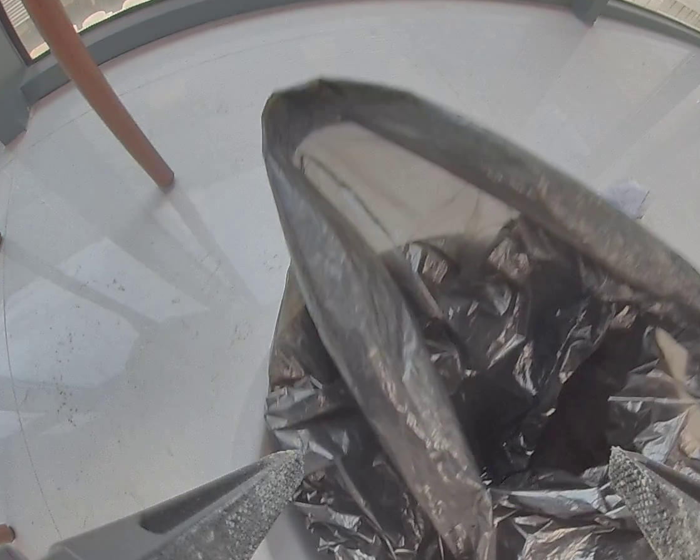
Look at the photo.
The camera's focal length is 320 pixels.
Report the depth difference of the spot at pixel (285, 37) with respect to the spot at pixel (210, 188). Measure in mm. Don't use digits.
One hundred ten millimetres

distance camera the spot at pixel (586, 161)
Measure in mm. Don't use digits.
Four hundred sixty-four millimetres

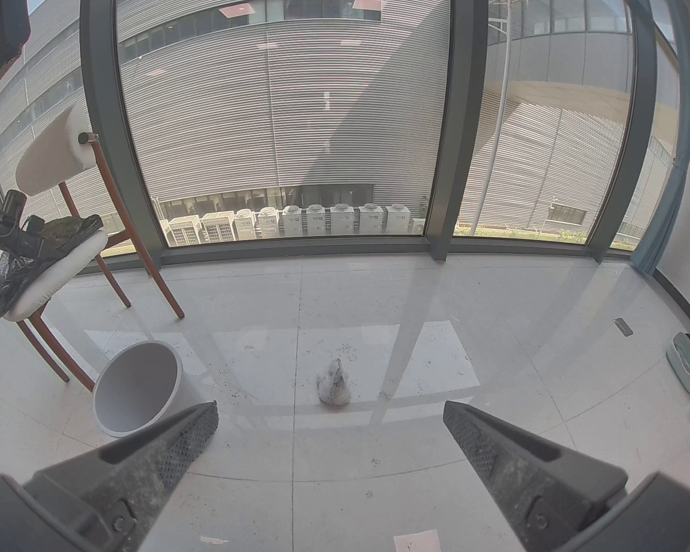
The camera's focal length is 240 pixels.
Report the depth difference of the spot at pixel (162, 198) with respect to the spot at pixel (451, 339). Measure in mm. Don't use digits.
One hundred ninety-eight millimetres

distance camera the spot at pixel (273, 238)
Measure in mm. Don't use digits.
One thousand one hundred seventy-three millimetres

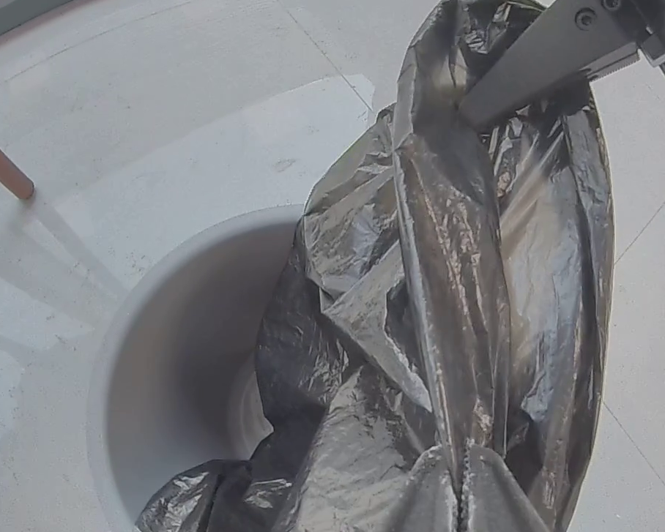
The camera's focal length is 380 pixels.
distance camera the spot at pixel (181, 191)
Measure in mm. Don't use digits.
Four hundred eighty-seven millimetres

